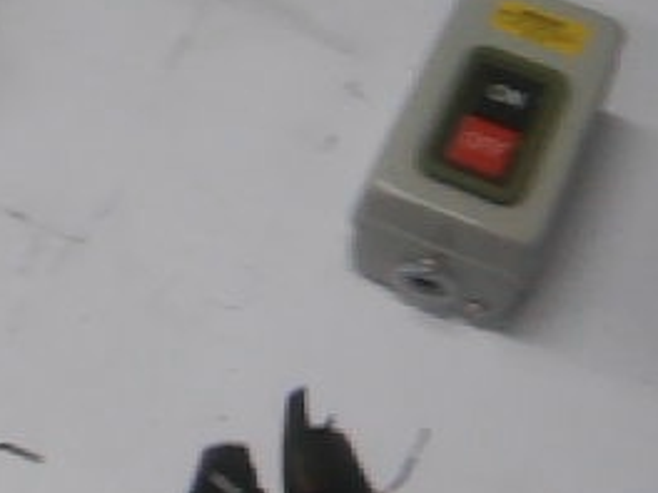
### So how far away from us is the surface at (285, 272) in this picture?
397 mm

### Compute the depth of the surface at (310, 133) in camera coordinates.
426 mm

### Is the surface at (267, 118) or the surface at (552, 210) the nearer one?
The surface at (552, 210)

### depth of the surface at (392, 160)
363 mm

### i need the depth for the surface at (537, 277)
405 mm

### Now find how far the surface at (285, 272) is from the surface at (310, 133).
57 mm

